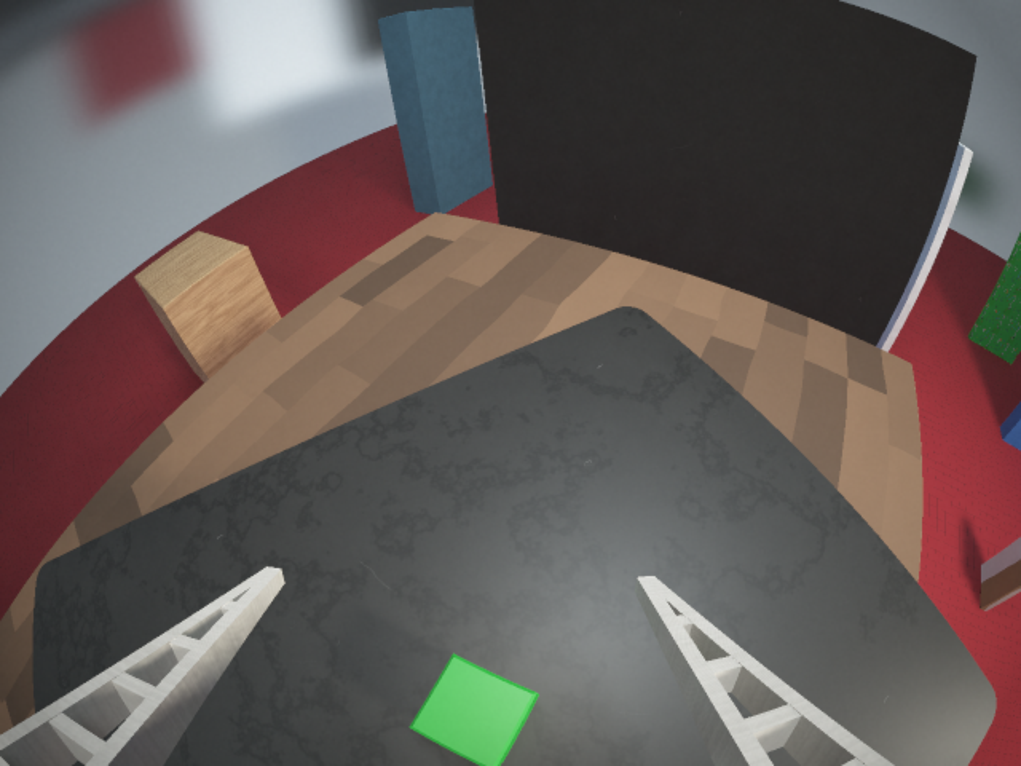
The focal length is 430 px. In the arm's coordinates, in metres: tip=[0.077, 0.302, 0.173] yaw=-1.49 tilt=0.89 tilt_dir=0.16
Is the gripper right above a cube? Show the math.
Cube: pixel (474, 712)
Going straight down, the gripper lands at: (503, 654)
Gap right in the image ≈ -0.007 m
Gap up in the image ≈ -0.029 m
Image right, in the arm's axes = (cos(yaw), sin(yaw)) = (cos(-1.49), sin(-1.49)) = (0.081, -0.997)
Image up, in the arm's axes = (-sin(yaw), cos(yaw)) = (0.997, 0.081)
Move = gap right * image right + gap up * image up = -0.007 * (0.081, -0.997) + (-0.029) * (0.997, 0.081) = (-0.029, 0.005) m
Goal = tip + move = (0.077, 0.302) + (-0.029, 0.005) = (0.048, 0.307) m
Distance to move = sqrt((-0.029)^2 + 0.005^2) = 0.029 m
Lined up (within 0.02 m)? 0.029 >= 0.02, so no
